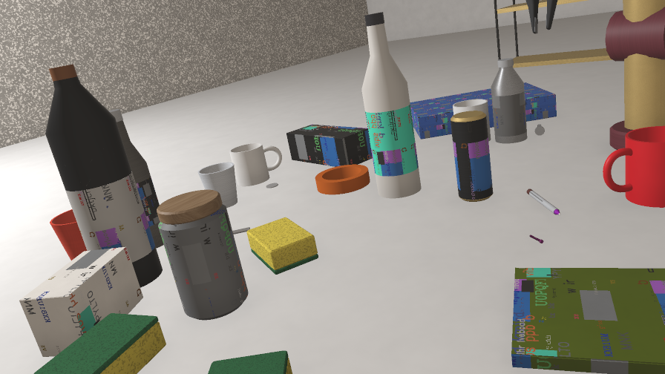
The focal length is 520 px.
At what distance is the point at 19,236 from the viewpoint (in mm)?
1069

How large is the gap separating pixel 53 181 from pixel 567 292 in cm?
145.0

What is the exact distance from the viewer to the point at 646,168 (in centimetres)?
67.9

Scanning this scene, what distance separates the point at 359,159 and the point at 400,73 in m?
0.308

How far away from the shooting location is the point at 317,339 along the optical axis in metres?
0.543

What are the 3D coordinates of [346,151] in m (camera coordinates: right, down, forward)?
(0.029, -0.074, 1.096)

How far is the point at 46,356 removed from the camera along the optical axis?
23.81 inches

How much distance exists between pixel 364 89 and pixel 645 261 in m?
0.469

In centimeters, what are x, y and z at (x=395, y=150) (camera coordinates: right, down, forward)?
(10.5, -6.1, 86.2)

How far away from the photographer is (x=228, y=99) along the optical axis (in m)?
2.614

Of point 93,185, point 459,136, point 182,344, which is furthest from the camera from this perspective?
point 459,136

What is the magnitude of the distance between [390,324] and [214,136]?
1317 millimetres

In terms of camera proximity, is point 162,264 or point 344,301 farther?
point 162,264

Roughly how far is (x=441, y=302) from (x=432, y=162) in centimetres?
51.6

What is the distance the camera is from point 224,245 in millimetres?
603

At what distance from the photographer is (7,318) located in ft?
2.359

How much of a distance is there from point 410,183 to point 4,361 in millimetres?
621

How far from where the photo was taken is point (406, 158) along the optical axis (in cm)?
87.0

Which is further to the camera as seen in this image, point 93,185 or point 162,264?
point 162,264

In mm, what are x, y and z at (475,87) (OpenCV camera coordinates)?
(474, -331, 1735)

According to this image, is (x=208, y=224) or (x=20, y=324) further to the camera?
(x=20, y=324)

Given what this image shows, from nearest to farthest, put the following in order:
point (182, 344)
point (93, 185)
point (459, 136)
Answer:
1. point (182, 344)
2. point (93, 185)
3. point (459, 136)

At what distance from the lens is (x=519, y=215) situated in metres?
0.738
